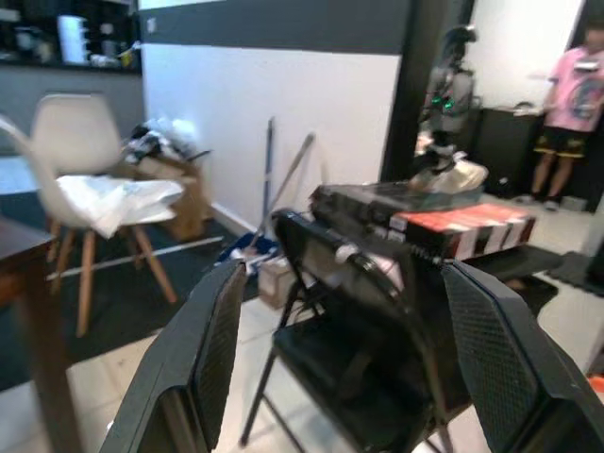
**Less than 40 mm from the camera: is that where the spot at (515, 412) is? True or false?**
false

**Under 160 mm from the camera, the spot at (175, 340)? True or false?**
true

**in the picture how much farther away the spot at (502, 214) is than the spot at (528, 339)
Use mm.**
That's about 704 mm.

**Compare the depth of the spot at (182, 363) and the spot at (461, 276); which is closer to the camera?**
It looks like the spot at (182, 363) is nearer.

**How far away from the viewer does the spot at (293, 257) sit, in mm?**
I'd say 795 mm.

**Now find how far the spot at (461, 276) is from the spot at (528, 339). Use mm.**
Somewhere around 25 mm.

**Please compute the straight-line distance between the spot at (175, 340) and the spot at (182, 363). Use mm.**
About 6 mm, straight-line.

